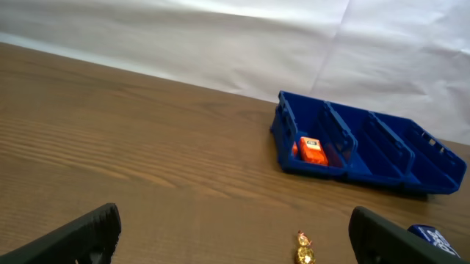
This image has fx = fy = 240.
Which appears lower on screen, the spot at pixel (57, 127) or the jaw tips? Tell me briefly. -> In the photo, the jaw tips appear lower than the spot at pixel (57, 127).
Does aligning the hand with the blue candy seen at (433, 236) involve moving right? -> Yes.
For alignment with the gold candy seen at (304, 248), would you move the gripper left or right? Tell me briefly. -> The answer is right.
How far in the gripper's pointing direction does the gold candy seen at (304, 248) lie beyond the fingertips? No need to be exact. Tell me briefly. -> 5 inches along the approach axis.
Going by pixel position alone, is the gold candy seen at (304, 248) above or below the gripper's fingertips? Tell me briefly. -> The gold candy seen at (304, 248) appears below the gripper's fingertips in the frame.
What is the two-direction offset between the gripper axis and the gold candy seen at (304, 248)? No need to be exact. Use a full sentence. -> It's 3 inches to the right and 6 inches down in the gripper's frame.
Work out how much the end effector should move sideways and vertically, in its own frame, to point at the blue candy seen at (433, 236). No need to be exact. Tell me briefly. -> Shift 10 inches to the right and 7 inches down.
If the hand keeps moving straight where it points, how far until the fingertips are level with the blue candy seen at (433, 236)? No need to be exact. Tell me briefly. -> Close to 6 inches.
